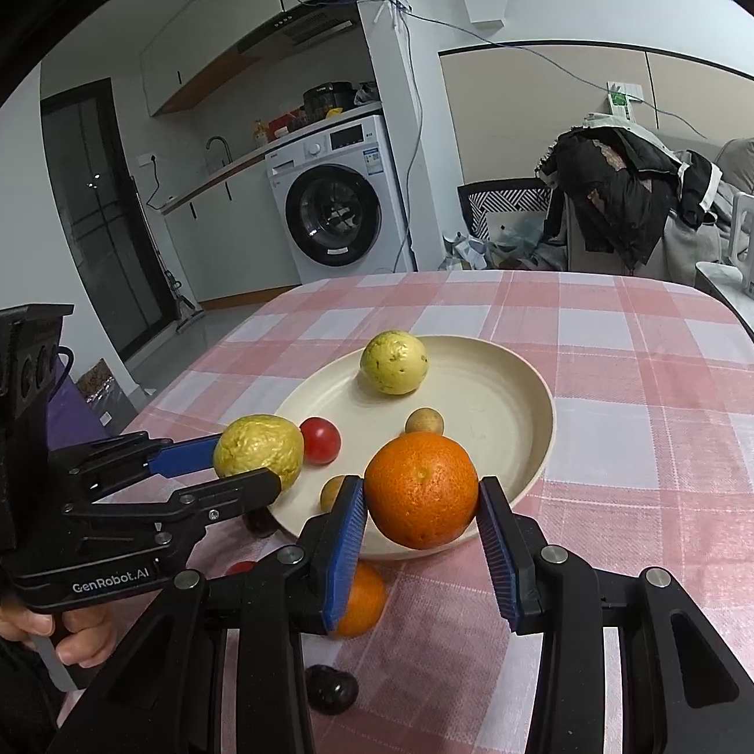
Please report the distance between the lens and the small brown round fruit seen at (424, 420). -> The camera is 21.3 centimetres from the small brown round fruit seen at (424, 420).
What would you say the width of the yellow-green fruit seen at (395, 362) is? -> About 4.9 centimetres, judging by the image.
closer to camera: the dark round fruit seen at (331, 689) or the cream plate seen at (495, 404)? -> It looks like the dark round fruit is nearer.
